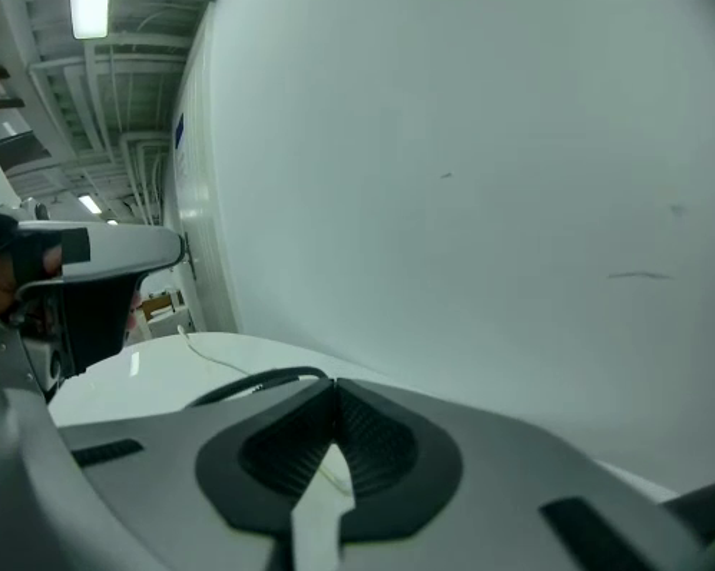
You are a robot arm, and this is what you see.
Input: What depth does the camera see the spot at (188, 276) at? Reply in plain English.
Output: Somewhere near 1.363 m.
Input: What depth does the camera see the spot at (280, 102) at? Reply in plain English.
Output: Somewhere near 0.277 m.
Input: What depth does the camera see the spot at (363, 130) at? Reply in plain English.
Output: Somewhere near 0.209 m.
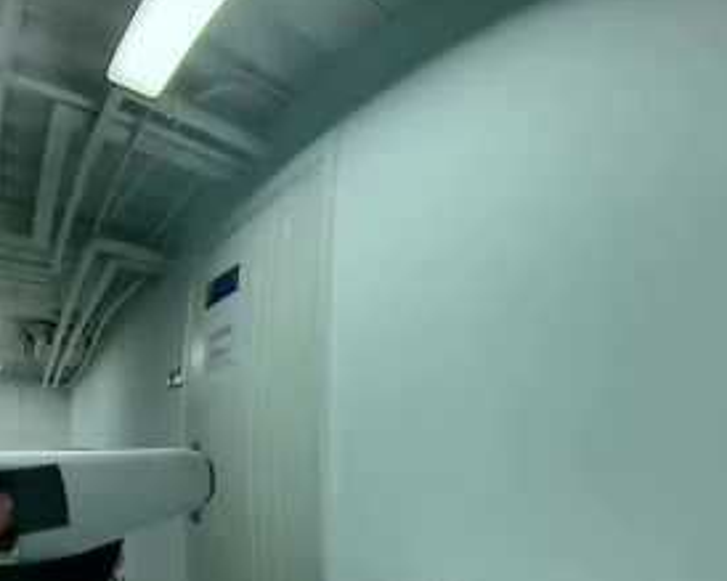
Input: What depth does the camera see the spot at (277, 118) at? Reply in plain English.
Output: Somewhere near 1.730 m.
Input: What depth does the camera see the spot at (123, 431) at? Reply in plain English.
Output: Somewhere near 2.352 m.
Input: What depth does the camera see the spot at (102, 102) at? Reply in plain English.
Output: Somewhere near 1.498 m.
